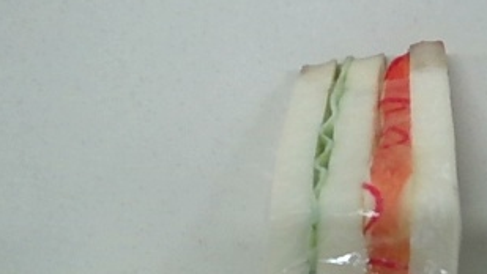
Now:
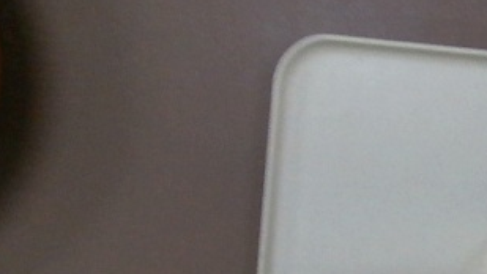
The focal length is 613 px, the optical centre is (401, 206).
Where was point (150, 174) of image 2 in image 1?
out of view
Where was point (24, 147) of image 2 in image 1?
out of view
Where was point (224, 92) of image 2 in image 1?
out of view
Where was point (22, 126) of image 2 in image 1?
out of view
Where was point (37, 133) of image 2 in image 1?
out of view
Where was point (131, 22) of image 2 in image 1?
out of view
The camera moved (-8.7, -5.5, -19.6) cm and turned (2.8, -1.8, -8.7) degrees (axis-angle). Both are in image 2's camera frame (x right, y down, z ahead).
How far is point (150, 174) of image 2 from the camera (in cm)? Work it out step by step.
In image 1: out of view, so can't triangulate
Depth ≈ 41.3 cm
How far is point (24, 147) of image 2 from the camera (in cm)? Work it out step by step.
In image 1: out of view, so can't triangulate
Depth ≈ 41.5 cm
